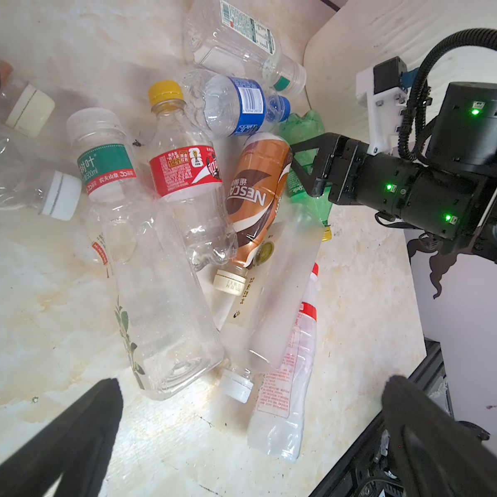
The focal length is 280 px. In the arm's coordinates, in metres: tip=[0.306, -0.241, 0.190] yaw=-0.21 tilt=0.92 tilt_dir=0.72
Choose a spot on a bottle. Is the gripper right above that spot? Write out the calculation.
Bottle: pixel (167, 328)
Where the gripper would land: (136, 351)
Gap right in the picture ≈ 0.016 m
Gap up in the picture ≈ 0.014 m
Picture right, in the arm's axes = (cos(yaw), sin(yaw)) = (cos(-0.21), sin(-0.21)) = (0.978, -0.208)
Picture up, in the arm's axes = (-sin(yaw), cos(yaw)) = (0.208, 0.978)
Move = gap right × picture right + gap up × picture up = 0.016 × (0.978, -0.208) + 0.014 × (0.208, 0.978) = (0.019, 0.010) m
New position = tip + move = (0.306, -0.241) + (0.019, 0.010) = (0.325, -0.231) m
Length of the move = √(0.019² + 0.010²) = 0.021 m
Lined up (within 0.02 m)? 0.021 ≥ 0.02, so no
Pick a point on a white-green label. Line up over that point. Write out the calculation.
White-green label: pixel (235, 18)
Where the gripper would land: (136, 351)
Gap right in the picture ≈ 0.071 m
Gap up in the picture ≈ 0.297 m
Picture right, in the arm's axes = (cos(yaw), sin(yaw)) = (cos(-0.21), sin(-0.21)) = (0.978, -0.208)
Picture up, in the arm's axes = (-sin(yaw), cos(yaw)) = (0.208, 0.978)
Move = gap right × picture right + gap up × picture up = 0.071 × (0.978, -0.208) + 0.297 × (0.208, 0.978) = (0.131, 0.276) m
New position = tip + move = (0.306, -0.241) + (0.131, 0.276) = (0.437, 0.035) m
Length of the move = √(0.131² + 0.276²) = 0.306 m
Already lined up (within 0.02 m)? 0.306 ≥ 0.02, so no
